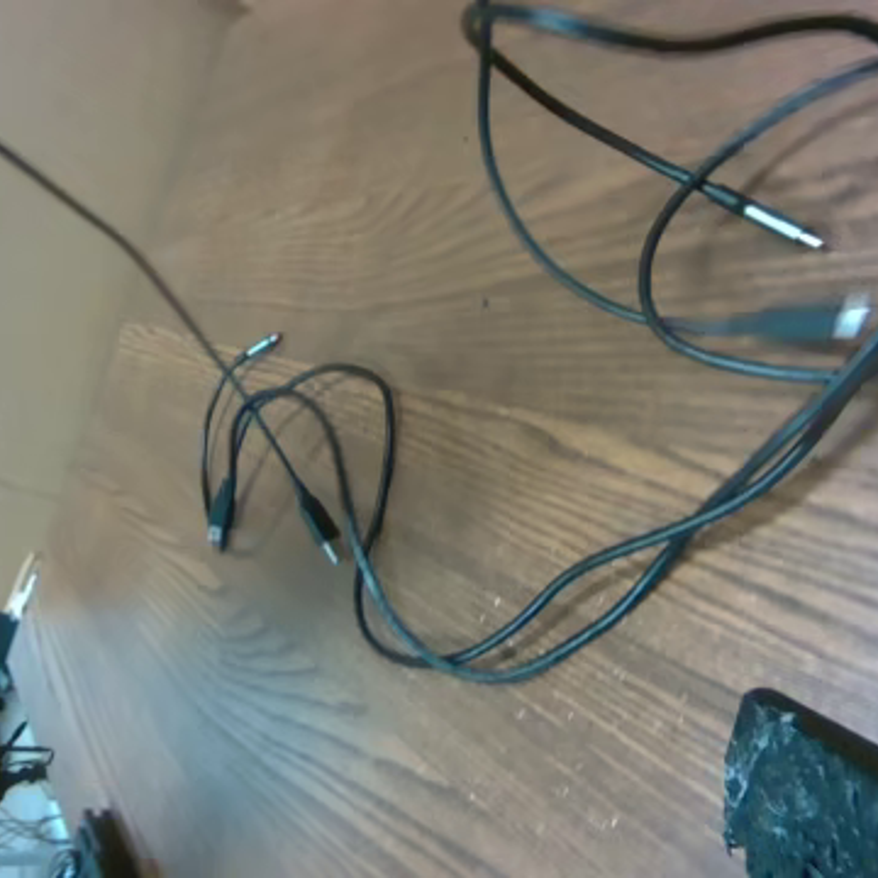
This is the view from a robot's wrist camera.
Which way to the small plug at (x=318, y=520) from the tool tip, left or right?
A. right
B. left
B
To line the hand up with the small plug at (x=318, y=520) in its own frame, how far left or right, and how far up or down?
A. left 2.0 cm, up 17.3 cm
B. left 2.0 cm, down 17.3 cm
B
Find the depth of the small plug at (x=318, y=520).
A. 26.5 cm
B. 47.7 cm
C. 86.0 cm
B
